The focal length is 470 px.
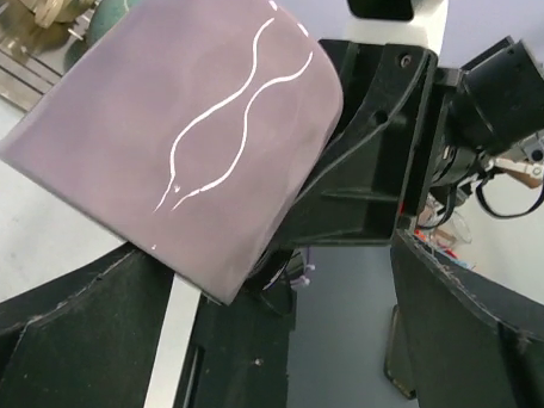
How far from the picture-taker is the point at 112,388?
105mm

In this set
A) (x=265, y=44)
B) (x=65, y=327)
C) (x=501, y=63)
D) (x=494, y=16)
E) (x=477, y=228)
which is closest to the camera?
(x=65, y=327)

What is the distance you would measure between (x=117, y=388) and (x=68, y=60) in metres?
0.604

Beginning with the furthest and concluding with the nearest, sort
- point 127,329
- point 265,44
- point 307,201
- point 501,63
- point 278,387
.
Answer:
point 278,387, point 501,63, point 307,201, point 265,44, point 127,329

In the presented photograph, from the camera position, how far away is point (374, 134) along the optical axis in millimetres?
210

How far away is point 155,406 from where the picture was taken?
19.06 inches

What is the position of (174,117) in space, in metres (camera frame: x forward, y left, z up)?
(0.123, 0.025, 0.023)

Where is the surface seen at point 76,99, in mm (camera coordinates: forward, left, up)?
(121, 50, 27)

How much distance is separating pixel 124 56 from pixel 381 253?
881mm

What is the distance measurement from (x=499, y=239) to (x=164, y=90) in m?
2.823

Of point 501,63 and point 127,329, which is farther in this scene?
point 501,63

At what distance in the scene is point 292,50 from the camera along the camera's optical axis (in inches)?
5.33

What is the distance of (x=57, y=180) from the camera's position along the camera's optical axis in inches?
4.50

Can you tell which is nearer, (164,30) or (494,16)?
(164,30)

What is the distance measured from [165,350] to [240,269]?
427 mm

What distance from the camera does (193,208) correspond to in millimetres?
123

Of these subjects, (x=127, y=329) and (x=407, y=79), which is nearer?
(x=127, y=329)

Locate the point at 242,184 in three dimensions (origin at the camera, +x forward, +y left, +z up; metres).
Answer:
(0.131, 0.008, 0.006)

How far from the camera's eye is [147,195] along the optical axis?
118 millimetres

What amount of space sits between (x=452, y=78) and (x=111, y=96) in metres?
0.174

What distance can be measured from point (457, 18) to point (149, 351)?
76.4cm

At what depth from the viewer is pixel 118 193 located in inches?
4.56

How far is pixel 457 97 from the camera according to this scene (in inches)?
11.10
